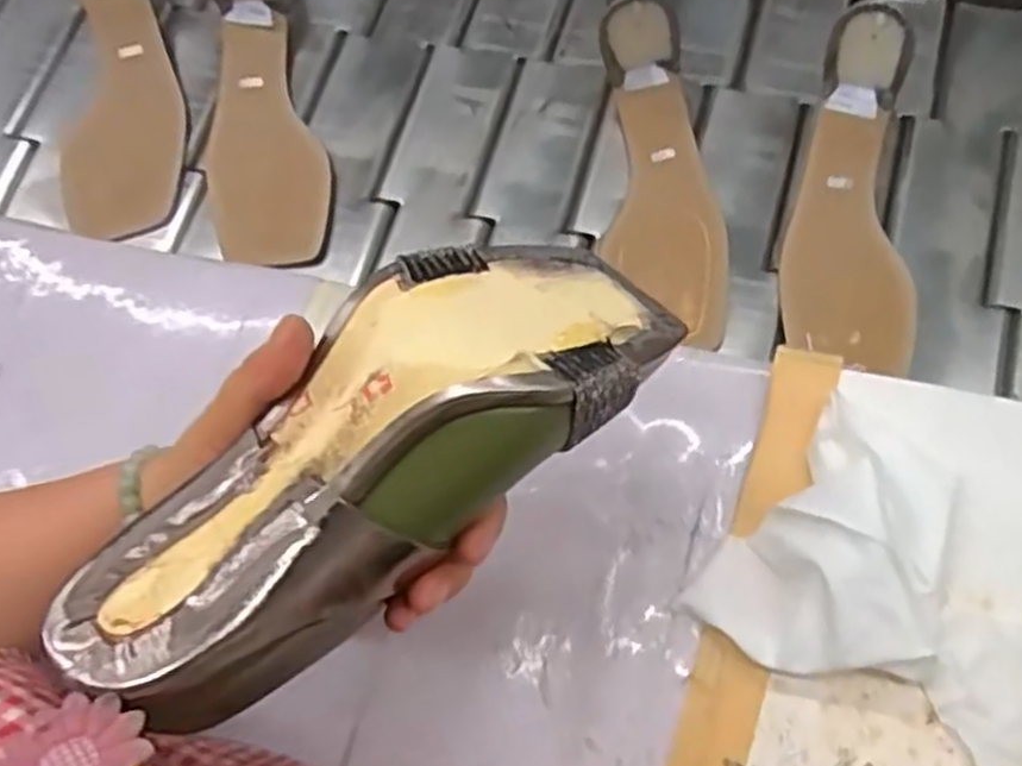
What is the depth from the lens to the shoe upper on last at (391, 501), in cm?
32.2
